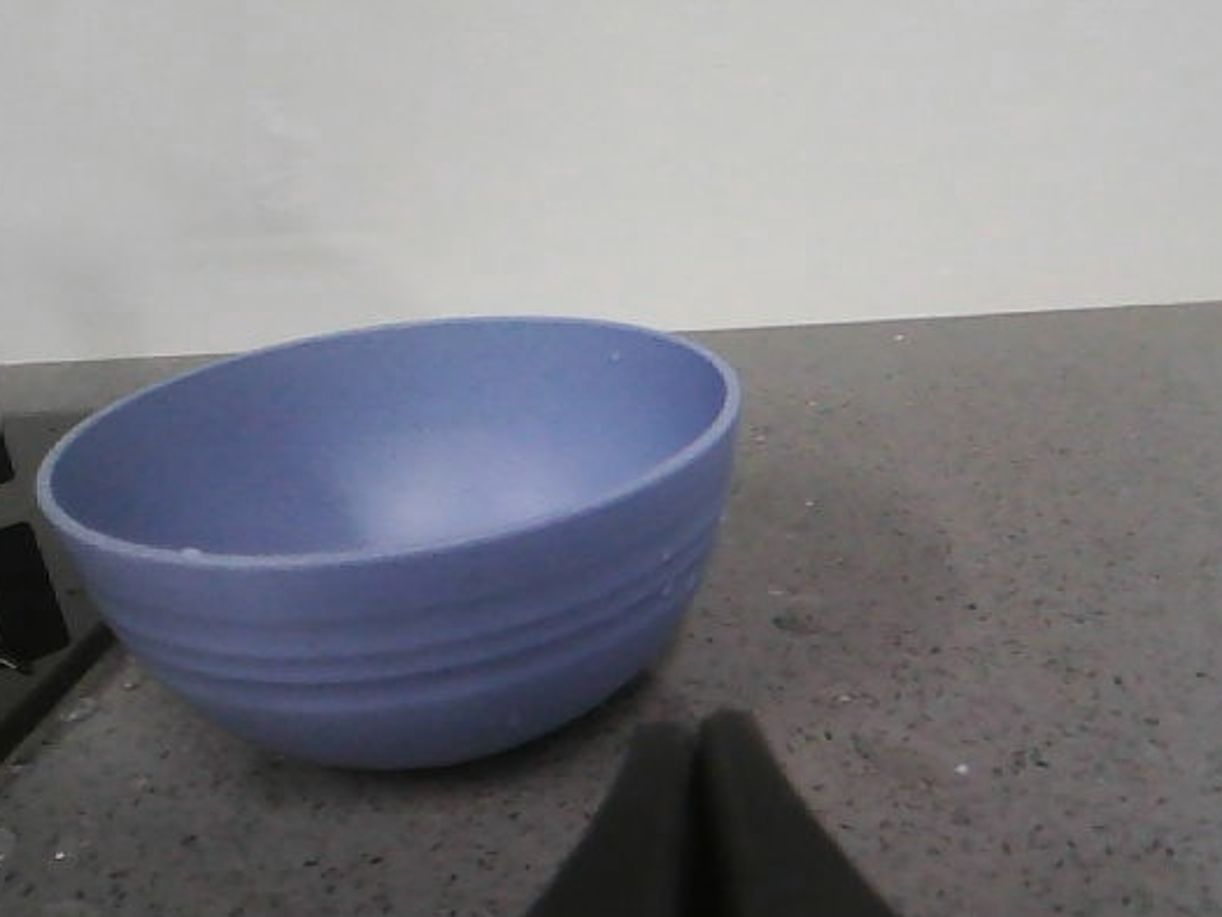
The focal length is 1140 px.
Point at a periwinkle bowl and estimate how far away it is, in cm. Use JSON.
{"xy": [485, 557], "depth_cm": 19.3}
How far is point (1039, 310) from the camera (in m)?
0.590
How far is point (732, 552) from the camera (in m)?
0.344
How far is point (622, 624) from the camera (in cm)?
22.3
